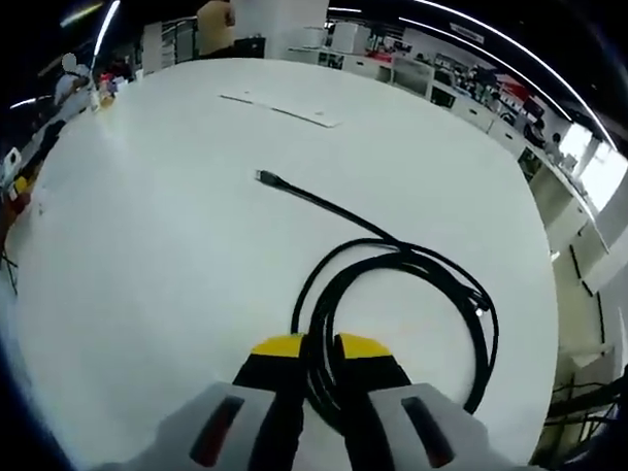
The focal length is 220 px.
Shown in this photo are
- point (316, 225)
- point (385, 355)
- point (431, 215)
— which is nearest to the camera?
point (385, 355)

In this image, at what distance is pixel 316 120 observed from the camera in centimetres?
31.7

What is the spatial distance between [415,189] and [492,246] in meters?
0.120

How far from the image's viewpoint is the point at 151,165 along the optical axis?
0.717 feet

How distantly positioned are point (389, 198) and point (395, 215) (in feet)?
0.081

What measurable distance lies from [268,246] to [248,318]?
2.27 inches

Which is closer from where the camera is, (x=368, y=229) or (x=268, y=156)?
(x=368, y=229)

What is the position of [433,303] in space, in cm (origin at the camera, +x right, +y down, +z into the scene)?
(9.4, 5.3, 14.7)

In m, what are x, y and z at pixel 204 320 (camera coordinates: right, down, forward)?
(-0.073, 0.055, 0.123)

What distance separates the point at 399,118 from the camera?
1.285 ft

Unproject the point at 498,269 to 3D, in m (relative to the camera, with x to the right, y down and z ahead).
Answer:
(0.203, 0.036, 0.174)

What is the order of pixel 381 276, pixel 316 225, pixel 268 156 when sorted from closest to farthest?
pixel 381 276
pixel 316 225
pixel 268 156

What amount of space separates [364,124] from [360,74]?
78.75 inches

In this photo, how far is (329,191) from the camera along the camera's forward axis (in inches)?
8.27

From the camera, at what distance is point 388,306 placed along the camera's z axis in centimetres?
14.3

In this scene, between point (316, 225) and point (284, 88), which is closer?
point (316, 225)

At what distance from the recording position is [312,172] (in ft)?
0.743

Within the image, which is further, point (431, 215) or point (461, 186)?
point (461, 186)

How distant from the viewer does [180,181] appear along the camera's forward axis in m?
0.201

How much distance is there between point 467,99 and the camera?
4.344 feet

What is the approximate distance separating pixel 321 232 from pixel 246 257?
0.063 metres

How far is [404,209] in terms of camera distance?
0.207 meters

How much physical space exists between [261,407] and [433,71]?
1.905 m
